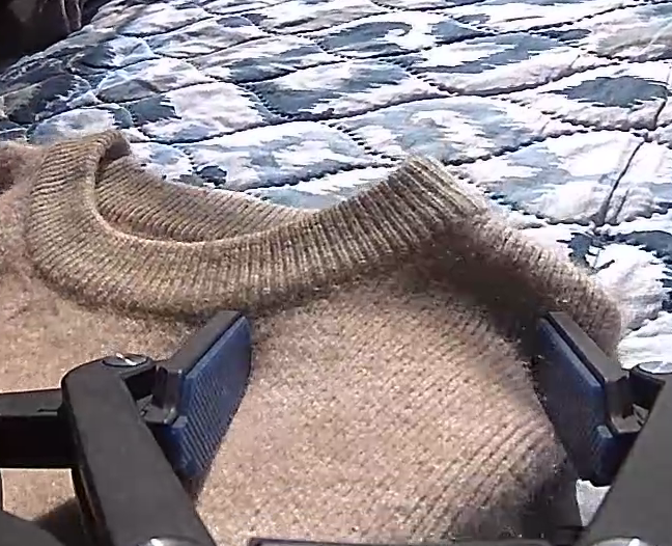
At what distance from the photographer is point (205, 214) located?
0.190m

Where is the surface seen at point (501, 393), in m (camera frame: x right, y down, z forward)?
(0.027, 0.021, 0.127)

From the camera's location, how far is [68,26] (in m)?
0.497

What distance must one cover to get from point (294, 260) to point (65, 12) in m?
0.423

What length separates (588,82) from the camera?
25.6 centimetres

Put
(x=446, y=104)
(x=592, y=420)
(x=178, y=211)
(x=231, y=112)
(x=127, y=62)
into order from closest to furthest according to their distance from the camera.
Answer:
(x=592, y=420)
(x=178, y=211)
(x=446, y=104)
(x=231, y=112)
(x=127, y=62)

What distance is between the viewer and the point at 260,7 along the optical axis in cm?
40.0

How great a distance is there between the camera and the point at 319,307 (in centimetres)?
15.1

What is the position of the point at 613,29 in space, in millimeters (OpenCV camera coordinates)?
(110, -94, 281)

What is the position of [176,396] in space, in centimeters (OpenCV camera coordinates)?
(-2.2, 1.7, 10.4)

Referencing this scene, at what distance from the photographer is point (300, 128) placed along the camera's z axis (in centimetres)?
28.4

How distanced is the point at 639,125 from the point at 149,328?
0.161m

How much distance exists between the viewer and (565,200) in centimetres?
20.8

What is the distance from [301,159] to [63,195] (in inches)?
3.32

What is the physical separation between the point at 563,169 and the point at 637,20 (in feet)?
0.346

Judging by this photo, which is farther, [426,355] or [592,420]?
[426,355]

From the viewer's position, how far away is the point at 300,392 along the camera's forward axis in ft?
0.452

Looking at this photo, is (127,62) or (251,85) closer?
(251,85)

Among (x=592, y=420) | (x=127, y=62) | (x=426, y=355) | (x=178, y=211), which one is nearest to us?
(x=592, y=420)

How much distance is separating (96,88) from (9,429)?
0.318 m

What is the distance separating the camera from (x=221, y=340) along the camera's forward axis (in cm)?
12.5

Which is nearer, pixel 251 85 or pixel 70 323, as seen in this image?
pixel 70 323

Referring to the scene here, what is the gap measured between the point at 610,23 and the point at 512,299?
0.195m
